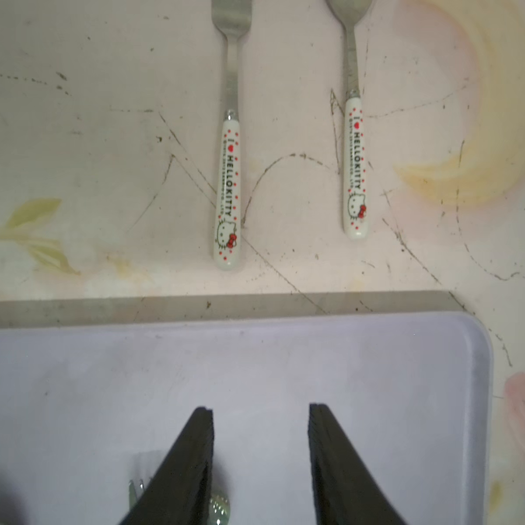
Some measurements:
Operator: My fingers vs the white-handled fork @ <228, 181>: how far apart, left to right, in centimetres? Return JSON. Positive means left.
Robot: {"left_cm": 1.9}
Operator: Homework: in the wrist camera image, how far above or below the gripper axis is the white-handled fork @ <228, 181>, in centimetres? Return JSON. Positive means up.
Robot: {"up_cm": 4.8}
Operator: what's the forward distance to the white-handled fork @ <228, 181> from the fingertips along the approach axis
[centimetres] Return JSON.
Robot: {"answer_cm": 10.7}
